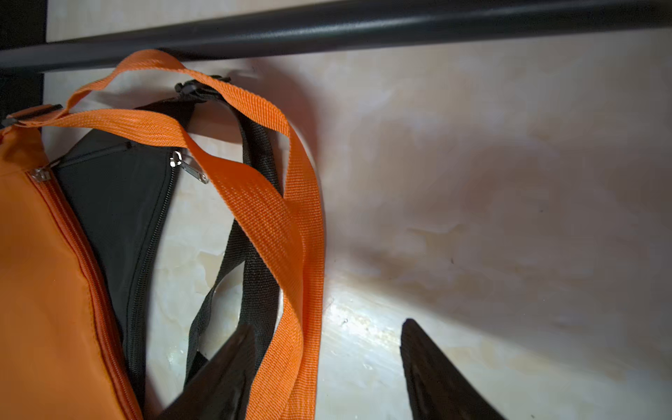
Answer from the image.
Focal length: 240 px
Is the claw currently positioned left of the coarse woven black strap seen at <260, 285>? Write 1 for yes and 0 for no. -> 0
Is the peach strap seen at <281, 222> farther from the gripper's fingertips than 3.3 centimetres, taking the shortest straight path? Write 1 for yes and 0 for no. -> 1
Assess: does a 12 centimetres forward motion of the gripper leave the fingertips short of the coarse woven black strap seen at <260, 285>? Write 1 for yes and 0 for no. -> 0
